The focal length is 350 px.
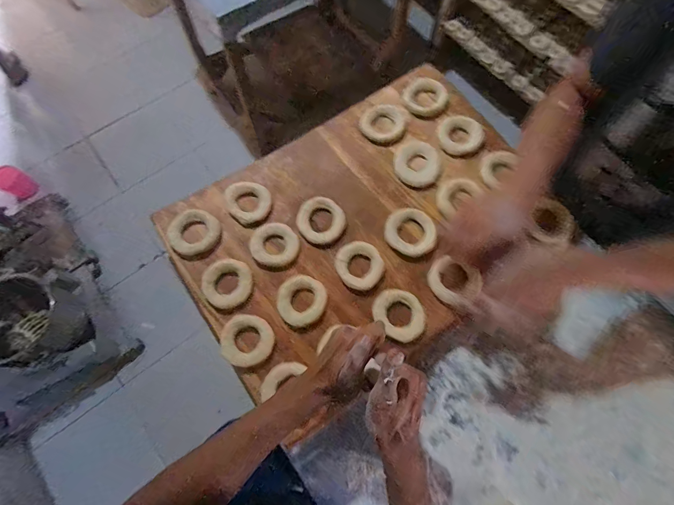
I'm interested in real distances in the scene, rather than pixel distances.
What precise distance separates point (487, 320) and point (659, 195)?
0.985ft

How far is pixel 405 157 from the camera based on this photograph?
2.066 feet

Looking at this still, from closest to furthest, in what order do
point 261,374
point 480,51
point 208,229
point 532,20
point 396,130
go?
point 261,374
point 208,229
point 396,130
point 532,20
point 480,51

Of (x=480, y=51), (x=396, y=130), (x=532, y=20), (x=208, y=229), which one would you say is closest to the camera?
(x=208, y=229)

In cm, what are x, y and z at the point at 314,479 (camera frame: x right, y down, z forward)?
(-3.2, 33.1, 50.2)

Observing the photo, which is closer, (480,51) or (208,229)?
(208,229)

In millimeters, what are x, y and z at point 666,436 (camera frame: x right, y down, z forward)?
(482, 270, 506)

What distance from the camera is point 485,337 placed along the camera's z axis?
55.3 centimetres

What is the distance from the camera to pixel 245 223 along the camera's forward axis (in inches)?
22.67

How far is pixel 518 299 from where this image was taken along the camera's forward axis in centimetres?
56.4

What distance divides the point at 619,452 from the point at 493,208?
0.405 meters

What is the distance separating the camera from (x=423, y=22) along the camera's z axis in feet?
5.562

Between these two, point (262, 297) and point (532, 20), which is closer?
point (262, 297)

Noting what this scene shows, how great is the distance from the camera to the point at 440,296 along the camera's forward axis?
55.4 cm

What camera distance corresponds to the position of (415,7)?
5.293ft

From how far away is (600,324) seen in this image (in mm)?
556

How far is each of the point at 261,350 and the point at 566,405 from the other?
1.562 feet

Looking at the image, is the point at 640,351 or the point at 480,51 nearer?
the point at 640,351

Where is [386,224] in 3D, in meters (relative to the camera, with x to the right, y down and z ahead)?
(0.084, -0.047, 0.584)

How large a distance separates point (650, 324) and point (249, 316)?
640 millimetres

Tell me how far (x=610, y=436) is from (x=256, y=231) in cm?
62.4

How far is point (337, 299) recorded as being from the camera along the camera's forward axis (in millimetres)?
543

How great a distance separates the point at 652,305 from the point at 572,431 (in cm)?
24.7
